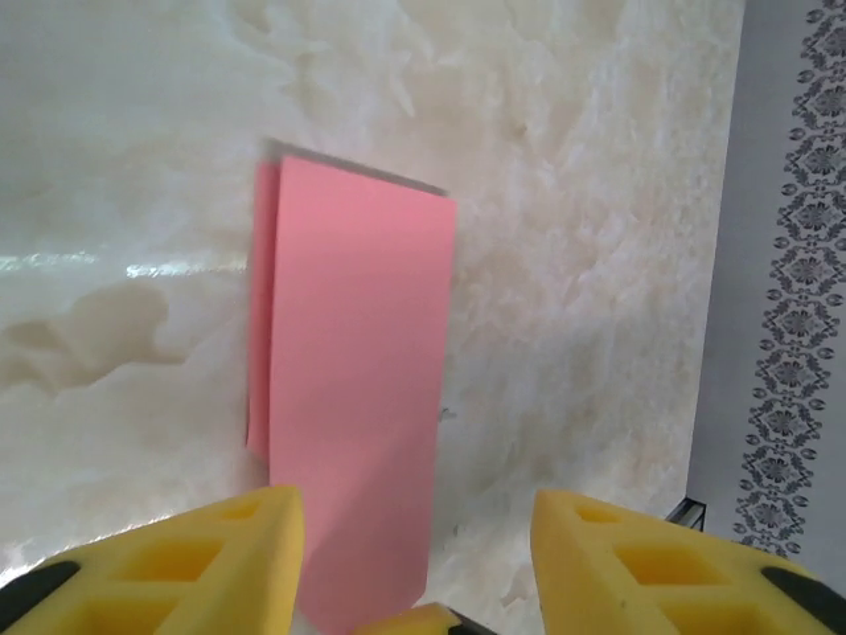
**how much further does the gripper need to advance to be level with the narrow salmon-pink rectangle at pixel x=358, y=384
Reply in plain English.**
Roughly 0.116 meters.

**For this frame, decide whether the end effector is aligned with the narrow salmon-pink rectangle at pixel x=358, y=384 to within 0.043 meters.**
no

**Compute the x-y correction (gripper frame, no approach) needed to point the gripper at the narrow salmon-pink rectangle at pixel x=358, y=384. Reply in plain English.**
It's 0.025 meters to the left and 0.047 meters down.

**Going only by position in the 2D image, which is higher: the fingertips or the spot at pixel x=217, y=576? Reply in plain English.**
The fingertips are higher in the 2D image.

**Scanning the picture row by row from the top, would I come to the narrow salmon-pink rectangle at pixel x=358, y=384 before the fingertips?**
Yes.

